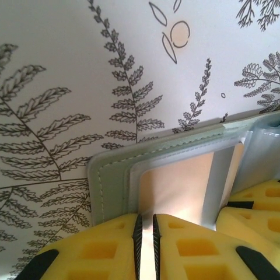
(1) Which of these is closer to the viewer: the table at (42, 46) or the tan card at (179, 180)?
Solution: the table
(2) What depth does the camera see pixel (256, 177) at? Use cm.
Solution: roughly 12.7 cm
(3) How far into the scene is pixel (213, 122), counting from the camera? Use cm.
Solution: roughly 9.4 cm
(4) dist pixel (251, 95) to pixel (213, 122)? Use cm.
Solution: roughly 2.3 cm
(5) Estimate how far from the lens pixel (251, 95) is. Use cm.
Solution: roughly 9.9 cm
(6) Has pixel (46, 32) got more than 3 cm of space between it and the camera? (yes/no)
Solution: yes
